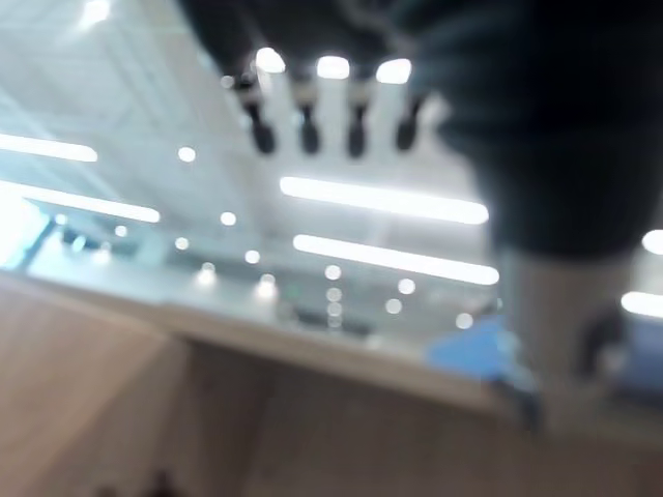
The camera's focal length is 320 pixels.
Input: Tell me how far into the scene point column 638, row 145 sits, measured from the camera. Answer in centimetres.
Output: 7 cm.
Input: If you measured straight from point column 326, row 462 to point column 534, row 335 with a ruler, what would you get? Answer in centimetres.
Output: 38 cm.
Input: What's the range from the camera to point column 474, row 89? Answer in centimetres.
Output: 6 cm.
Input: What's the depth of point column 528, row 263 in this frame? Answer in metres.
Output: 0.10 m.
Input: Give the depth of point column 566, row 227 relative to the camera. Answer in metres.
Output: 0.09 m.
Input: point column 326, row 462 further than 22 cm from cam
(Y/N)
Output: Y.
